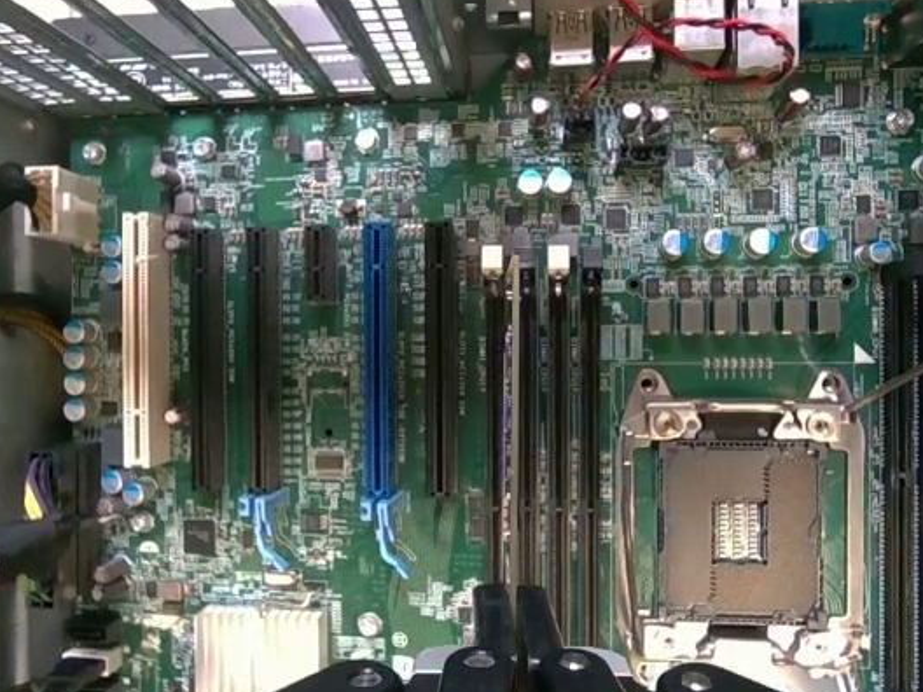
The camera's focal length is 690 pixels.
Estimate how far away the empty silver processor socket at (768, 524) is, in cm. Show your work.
Real span: about 8.0 cm
Edge pixels: (614, 524), (869, 524)
Span in the image = 869 - 614 = 255 px
Distance = focal length * real span / span in the image = 690 * 8.0 / 255 = 21.6 cm
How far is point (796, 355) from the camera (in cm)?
21.9
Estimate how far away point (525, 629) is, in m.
0.117
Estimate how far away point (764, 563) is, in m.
0.219
